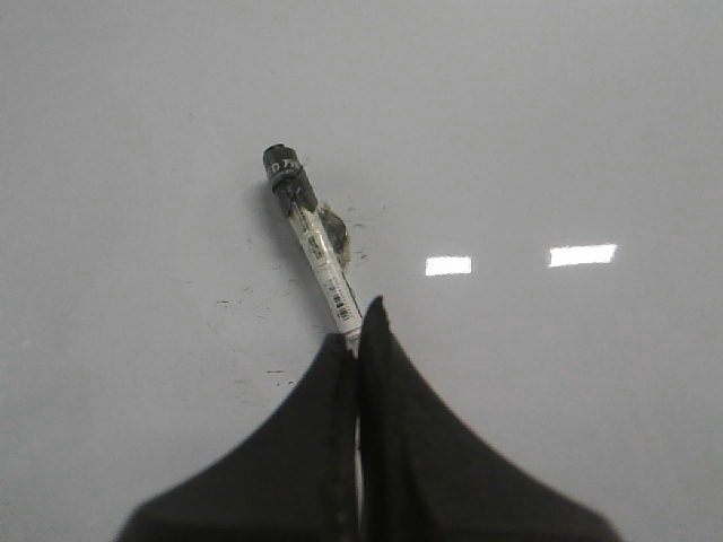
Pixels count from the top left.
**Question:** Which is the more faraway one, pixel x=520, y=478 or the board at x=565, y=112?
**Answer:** The board at x=565, y=112 is farther.

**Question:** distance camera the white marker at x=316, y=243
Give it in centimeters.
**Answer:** Looks like 30.0 centimeters.

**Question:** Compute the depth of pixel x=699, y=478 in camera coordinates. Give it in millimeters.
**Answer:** It's 303 millimeters away.

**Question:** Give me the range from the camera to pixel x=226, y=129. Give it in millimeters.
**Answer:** Close to 339 millimeters.

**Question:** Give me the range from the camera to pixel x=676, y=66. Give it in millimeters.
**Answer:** Looks like 332 millimeters.

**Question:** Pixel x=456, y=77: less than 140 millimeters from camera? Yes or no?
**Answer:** No.

